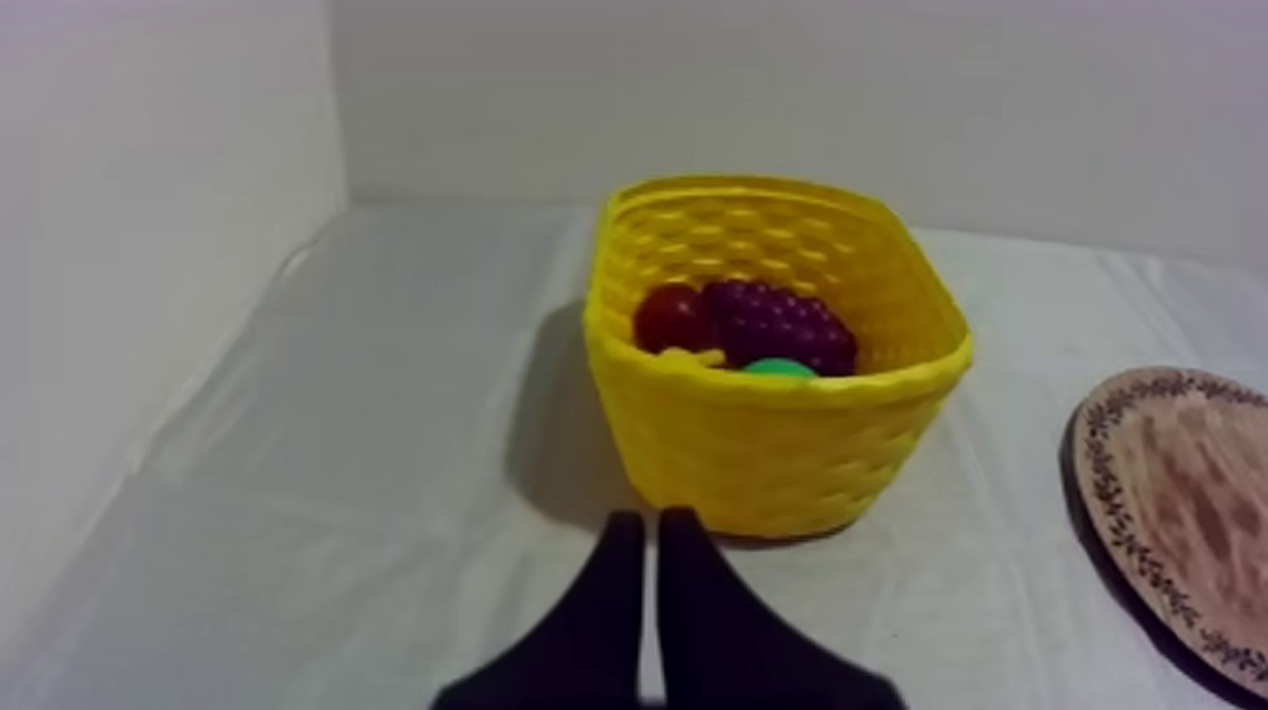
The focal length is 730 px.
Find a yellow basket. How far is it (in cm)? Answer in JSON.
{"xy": [755, 454], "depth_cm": 30.9}
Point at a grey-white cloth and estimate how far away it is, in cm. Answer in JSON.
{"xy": [340, 473], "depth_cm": 40.0}
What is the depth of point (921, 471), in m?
0.400
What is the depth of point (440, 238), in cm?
64.1
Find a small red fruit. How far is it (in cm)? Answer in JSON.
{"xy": [670, 316], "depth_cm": 46.7}
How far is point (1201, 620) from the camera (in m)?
0.279
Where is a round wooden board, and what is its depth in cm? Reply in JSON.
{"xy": [1133, 550], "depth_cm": 32.4}
